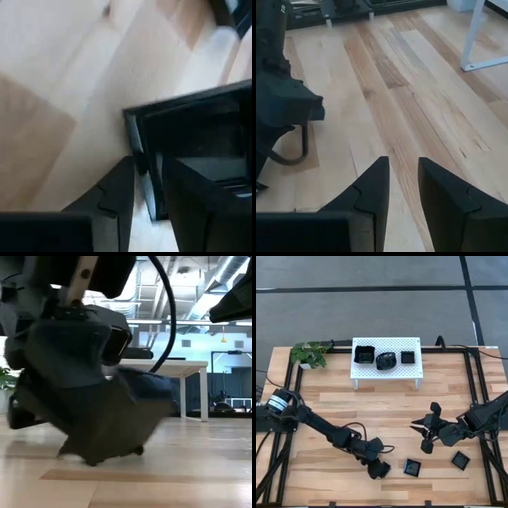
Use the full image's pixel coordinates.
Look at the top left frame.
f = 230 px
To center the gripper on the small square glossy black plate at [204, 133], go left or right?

right

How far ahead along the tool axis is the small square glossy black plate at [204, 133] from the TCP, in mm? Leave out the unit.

14

